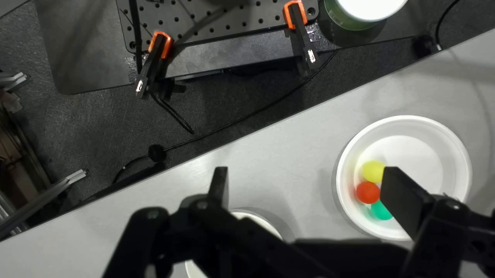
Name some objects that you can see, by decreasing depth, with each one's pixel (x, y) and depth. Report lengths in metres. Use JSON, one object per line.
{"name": "perforated metal plate", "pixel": [188, 21], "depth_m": 0.508}
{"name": "white bowl", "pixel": [427, 150], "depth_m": 0.501}
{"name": "orange black clamp", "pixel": [159, 48], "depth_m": 0.495}
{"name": "red ball", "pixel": [367, 192], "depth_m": 0.484}
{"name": "orange black clamp", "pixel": [294, 14], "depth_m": 0.476}

